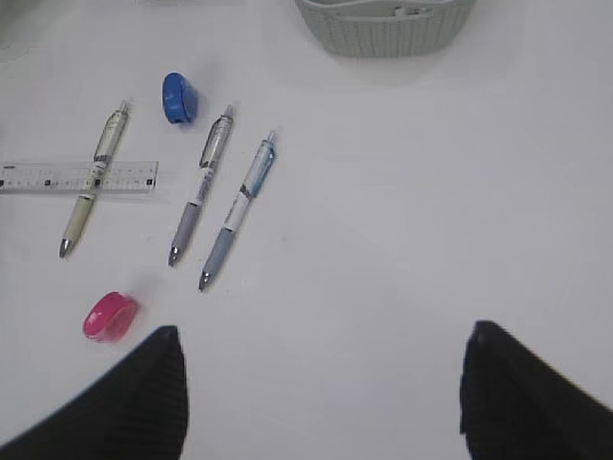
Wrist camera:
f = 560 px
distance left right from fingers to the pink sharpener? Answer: left by 16.0 cm
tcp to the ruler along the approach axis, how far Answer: roughly 37.9 cm
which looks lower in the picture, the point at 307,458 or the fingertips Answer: the point at 307,458
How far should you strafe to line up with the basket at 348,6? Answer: right by 2.6 cm
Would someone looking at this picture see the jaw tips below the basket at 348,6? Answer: yes
